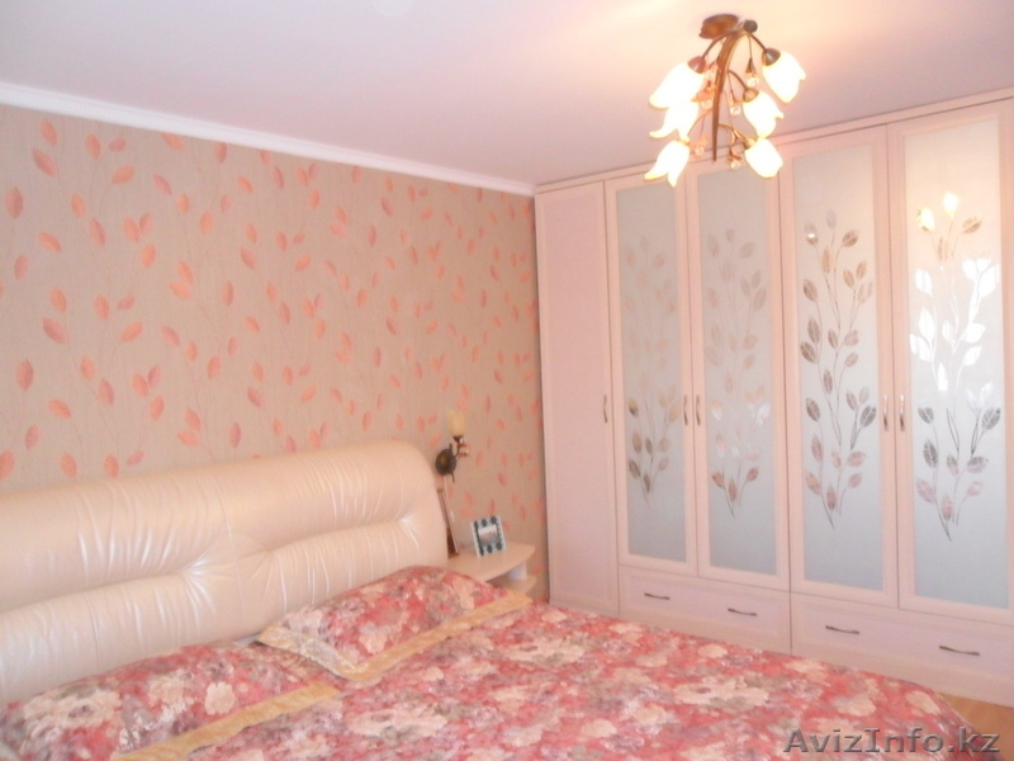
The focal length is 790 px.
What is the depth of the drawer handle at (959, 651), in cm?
337.2
